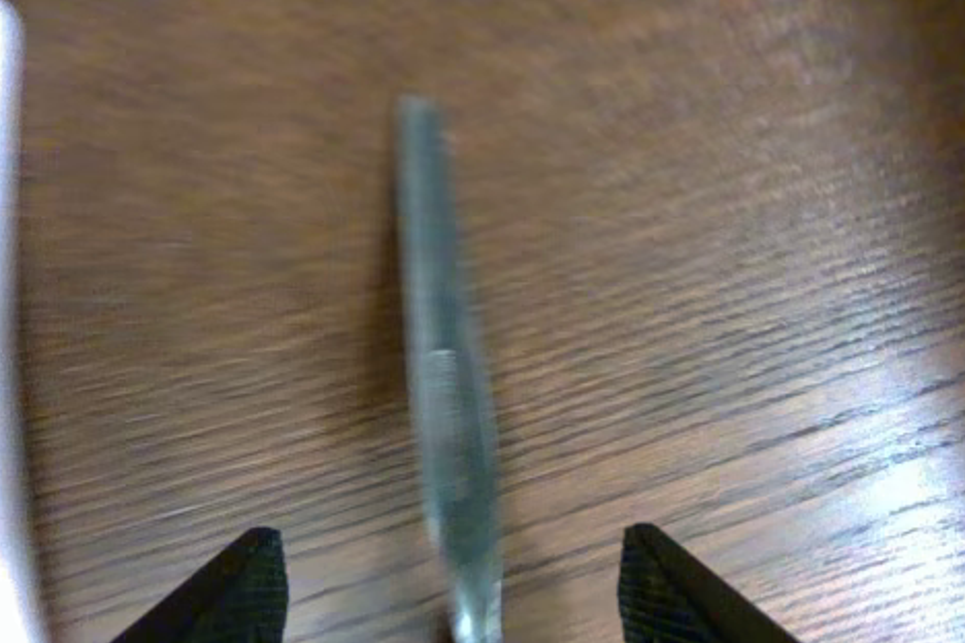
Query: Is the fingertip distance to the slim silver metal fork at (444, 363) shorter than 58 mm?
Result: Yep.
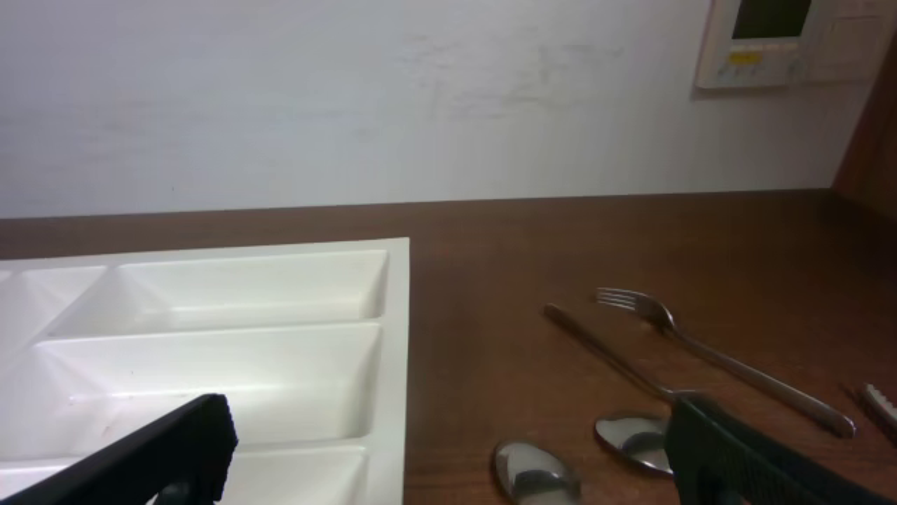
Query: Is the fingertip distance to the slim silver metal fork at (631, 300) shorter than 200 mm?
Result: Nope.
